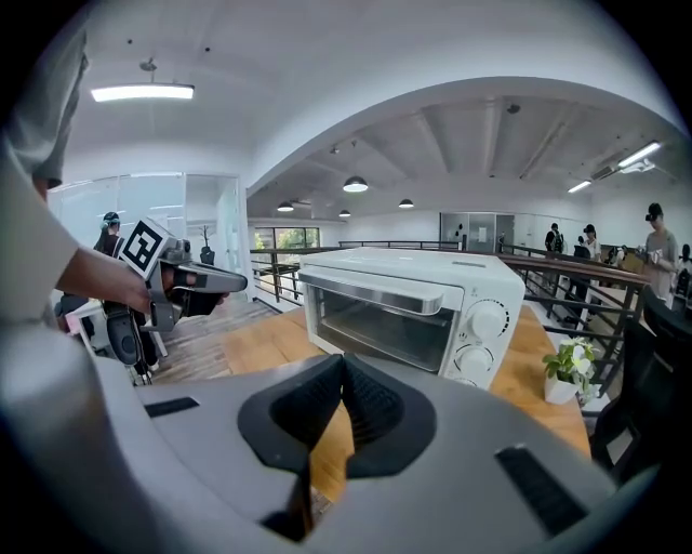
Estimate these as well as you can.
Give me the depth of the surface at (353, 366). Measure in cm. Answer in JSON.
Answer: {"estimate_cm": 9.4}
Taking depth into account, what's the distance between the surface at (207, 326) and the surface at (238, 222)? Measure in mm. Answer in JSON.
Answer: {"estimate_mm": 1894}
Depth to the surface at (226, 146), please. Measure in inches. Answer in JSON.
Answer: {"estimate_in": 83.8}
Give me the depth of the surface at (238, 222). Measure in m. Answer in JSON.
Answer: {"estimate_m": 2.665}
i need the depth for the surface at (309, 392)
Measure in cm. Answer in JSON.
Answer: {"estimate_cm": 7.6}
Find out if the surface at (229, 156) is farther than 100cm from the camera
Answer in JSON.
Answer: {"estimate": true}
